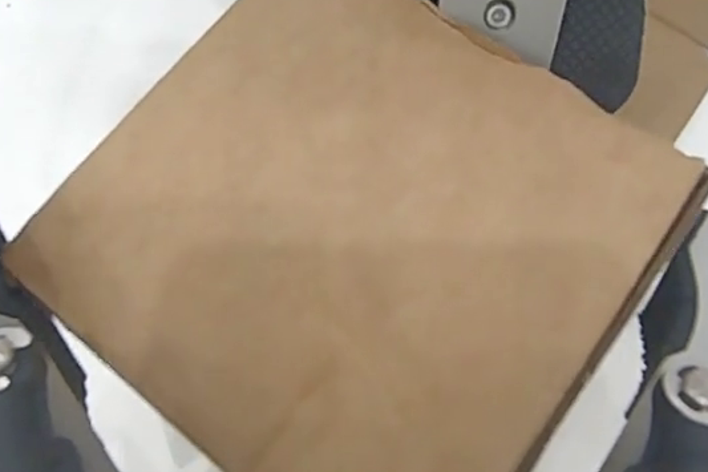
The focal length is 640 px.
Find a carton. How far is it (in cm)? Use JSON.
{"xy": [371, 388], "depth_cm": 8.4}
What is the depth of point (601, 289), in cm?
8.8
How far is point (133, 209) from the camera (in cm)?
9.8
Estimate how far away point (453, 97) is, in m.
0.100
